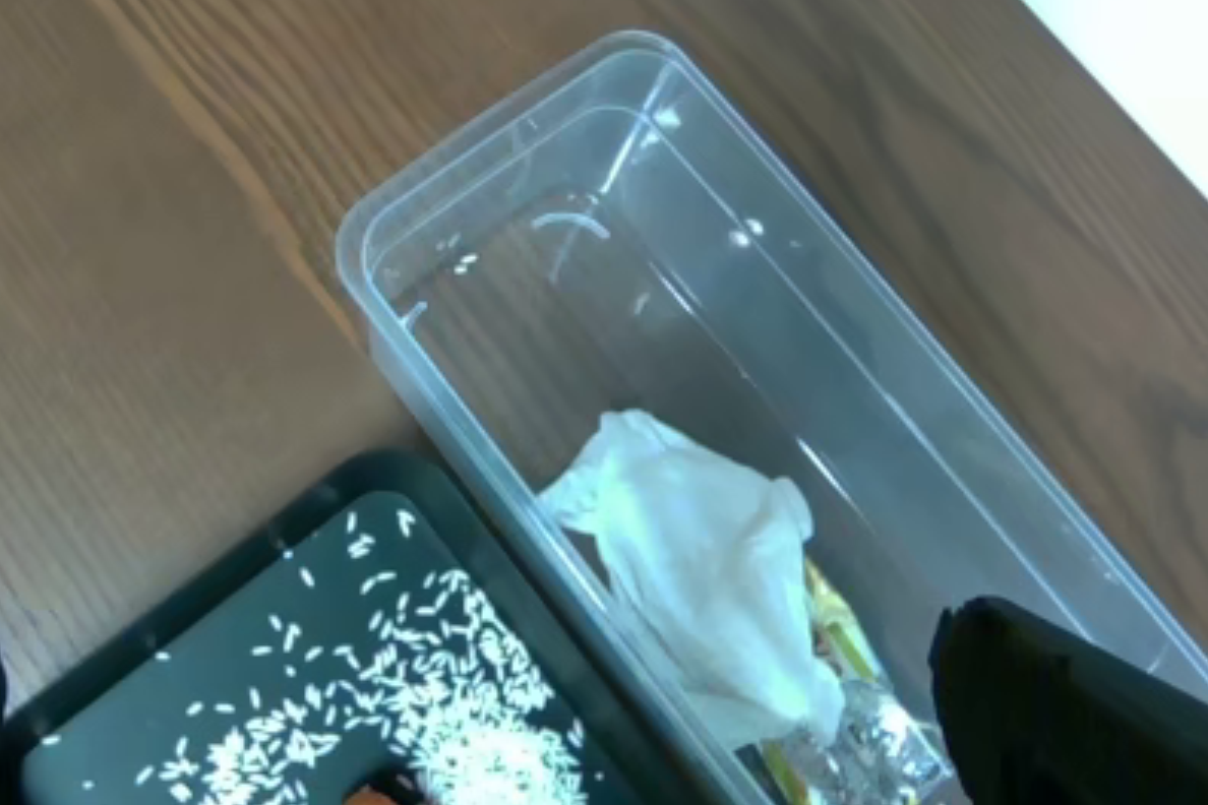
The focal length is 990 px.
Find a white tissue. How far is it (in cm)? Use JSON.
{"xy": [697, 522], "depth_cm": 35.8}
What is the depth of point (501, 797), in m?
0.34
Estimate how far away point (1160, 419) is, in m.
0.42
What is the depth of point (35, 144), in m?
0.39
